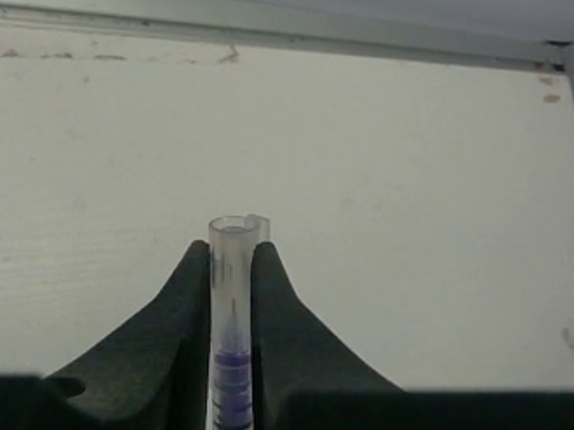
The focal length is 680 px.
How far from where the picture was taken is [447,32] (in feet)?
1.997

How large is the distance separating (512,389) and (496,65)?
66.5 cm

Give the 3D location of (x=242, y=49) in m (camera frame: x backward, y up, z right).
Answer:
(-0.442, 0.109, -0.029)

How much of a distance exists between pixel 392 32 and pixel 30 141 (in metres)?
0.327

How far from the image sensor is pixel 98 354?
0.089 meters

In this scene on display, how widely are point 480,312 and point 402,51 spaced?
0.735 ft

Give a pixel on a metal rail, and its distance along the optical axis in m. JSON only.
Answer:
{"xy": [131, 11], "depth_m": 0.399}

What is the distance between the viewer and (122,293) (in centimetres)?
36.6

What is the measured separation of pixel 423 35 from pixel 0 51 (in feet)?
1.210

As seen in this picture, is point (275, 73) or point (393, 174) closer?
point (275, 73)

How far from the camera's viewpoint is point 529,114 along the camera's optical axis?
0.658 meters

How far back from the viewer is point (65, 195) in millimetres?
352

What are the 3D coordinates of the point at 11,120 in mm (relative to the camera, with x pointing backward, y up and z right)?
(-339, 48, -141)

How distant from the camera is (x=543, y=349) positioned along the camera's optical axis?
616 millimetres

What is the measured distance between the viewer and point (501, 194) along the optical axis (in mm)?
608

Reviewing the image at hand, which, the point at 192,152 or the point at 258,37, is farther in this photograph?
the point at 258,37

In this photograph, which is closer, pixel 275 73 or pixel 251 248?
pixel 251 248

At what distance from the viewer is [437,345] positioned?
1.724 feet
